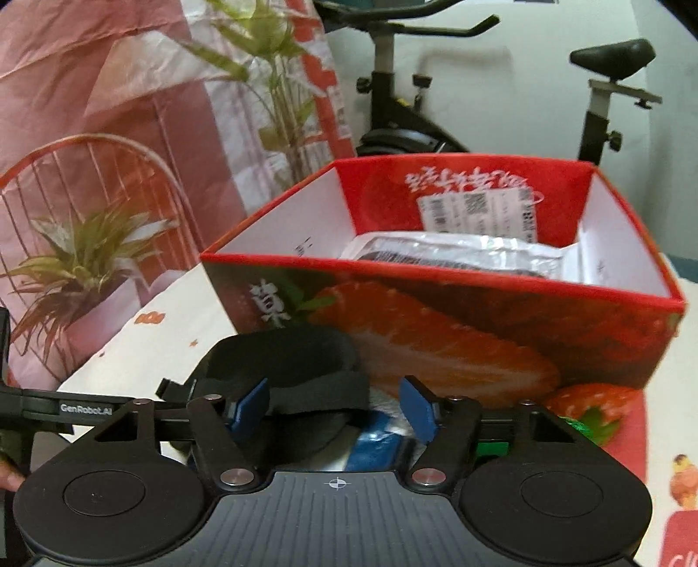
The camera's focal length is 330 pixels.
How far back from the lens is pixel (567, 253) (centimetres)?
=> 26.0 cm
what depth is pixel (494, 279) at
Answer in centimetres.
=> 12.8 cm
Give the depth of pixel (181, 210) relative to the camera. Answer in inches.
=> 19.1 in
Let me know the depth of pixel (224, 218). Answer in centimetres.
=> 56.6 cm
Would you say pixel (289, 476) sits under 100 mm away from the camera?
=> Yep
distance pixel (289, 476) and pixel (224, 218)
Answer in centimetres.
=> 57.5 cm
